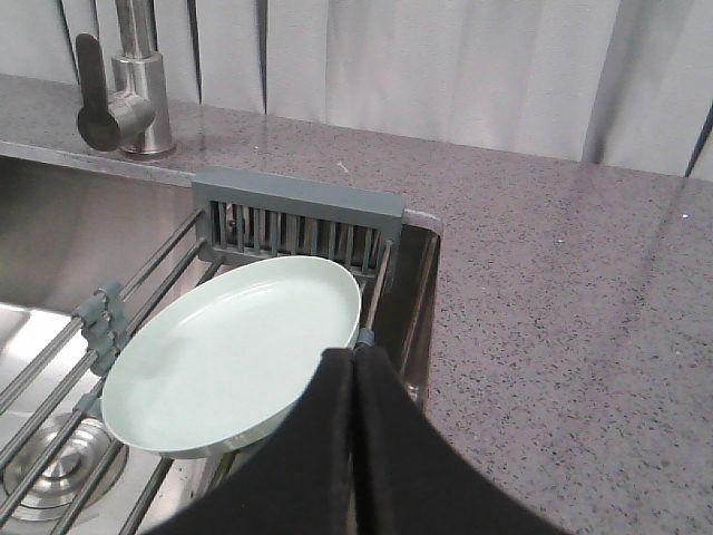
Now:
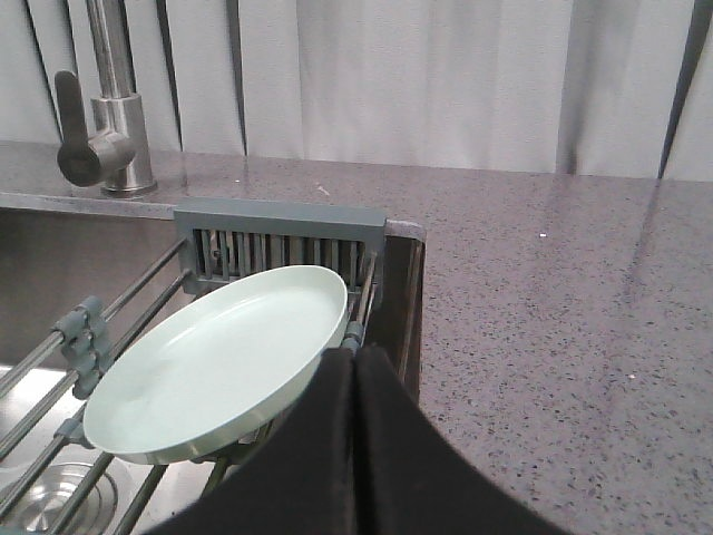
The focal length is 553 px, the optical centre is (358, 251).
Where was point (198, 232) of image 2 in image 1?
[215, 203]
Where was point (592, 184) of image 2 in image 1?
[616, 179]
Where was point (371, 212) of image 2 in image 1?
[389, 198]
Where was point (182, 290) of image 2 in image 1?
[197, 259]
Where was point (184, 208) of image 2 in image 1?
[202, 179]
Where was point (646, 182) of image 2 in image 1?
[672, 180]
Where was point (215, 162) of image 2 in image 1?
[234, 121]
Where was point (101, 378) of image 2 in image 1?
[119, 355]
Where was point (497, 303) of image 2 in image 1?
[507, 321]
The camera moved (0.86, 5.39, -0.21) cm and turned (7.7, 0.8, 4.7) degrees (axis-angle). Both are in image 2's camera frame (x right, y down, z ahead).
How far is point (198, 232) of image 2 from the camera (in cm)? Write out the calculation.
Match in image 1: (215, 203)
Lens distortion: small
Without the rotation = (215, 203) rotated by (-7.7, -0.8, -4.7) degrees = (206, 290)
Disparity in y = 290 - 232 = 58 px
Pixels from centre = 290 - 251 = 39 px
Depth = (focal length · move down - pixels from centre · move ahead) / disparity = (553 · 5.39 - 39 · (-0.21)) / 58 = (2980.67 - (-8.19)) / 58 = 2988.86 / 58 = 51.5 cm
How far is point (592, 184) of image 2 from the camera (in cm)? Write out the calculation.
Match in image 1: (616, 179)
Lens distortion: small
Without the rotation = (616, 179) rotated by (-7.7, -0.8, -4.7) degrees = (600, 234)
Disparity in y = 234 - 184 = 50 px
Pixels from centre = 234 - 251 = -17 px
Depth = (focal length · move down - pixels from centre · move ahead) / disparity = (553 · 5.39 - (-17) · (-0.21)) / 50 = (2980.67 - 3.57) / 50 = 2977.1 / 50 = 59.5 cm
